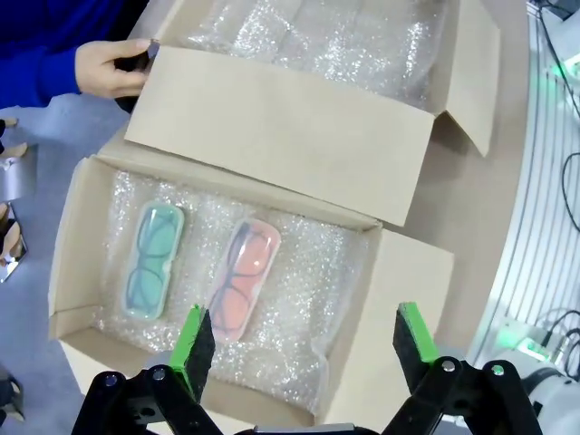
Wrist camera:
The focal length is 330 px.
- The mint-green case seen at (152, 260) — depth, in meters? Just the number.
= 0.428
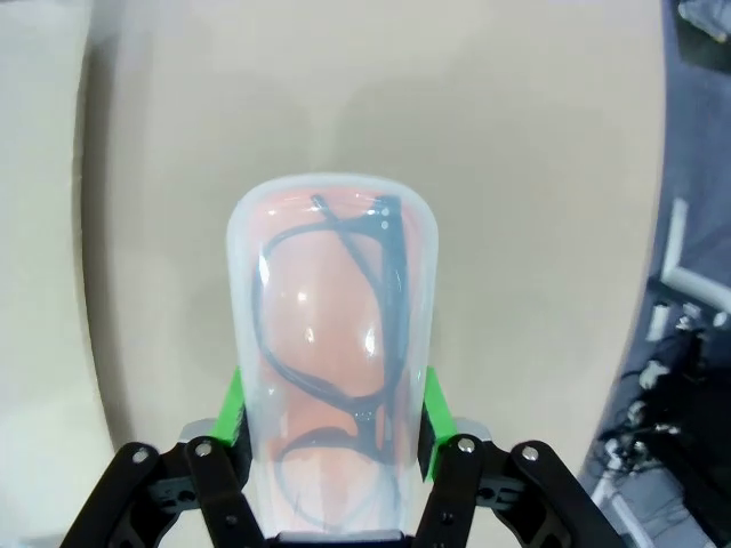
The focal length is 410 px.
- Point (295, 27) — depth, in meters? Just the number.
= 0.178
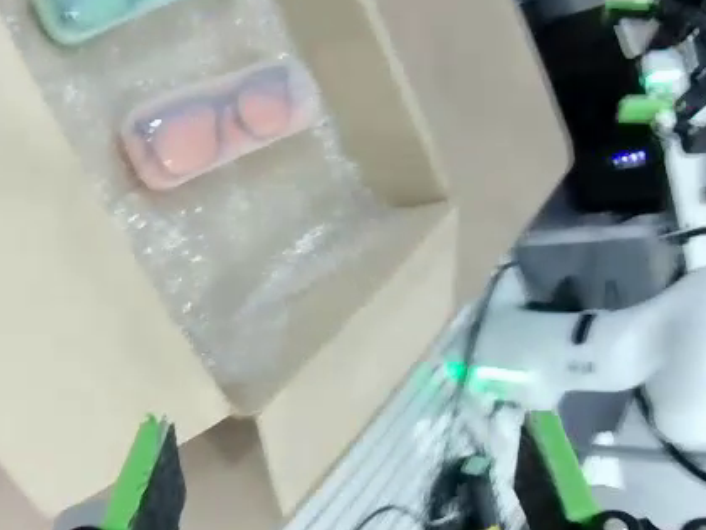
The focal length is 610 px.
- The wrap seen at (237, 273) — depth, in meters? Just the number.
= 0.445
